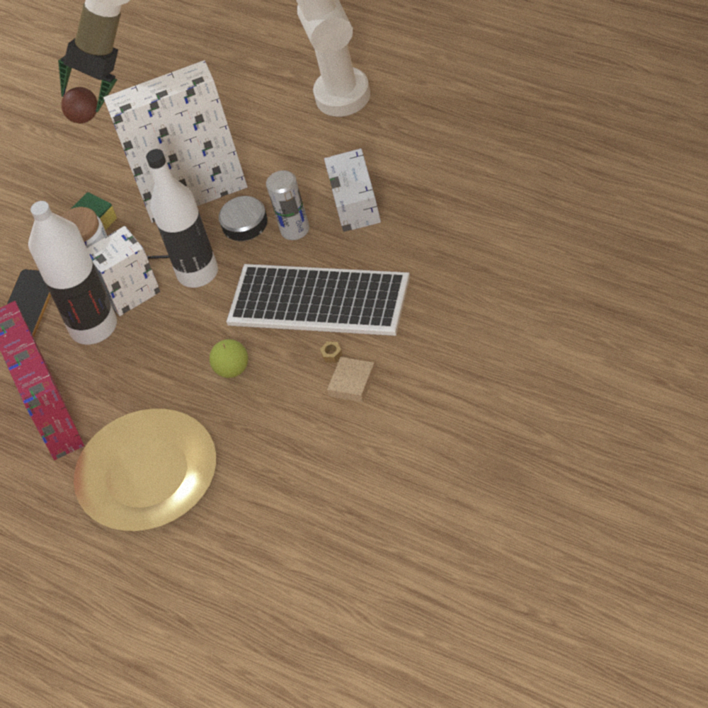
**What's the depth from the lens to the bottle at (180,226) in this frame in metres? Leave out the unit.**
3.12

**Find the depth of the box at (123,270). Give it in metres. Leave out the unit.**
3.16

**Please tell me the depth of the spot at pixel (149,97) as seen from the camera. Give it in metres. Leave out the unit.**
3.15

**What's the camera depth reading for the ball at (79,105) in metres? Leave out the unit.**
3.25

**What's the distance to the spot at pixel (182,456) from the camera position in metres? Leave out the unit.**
3.02

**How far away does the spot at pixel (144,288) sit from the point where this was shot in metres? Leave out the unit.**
3.22

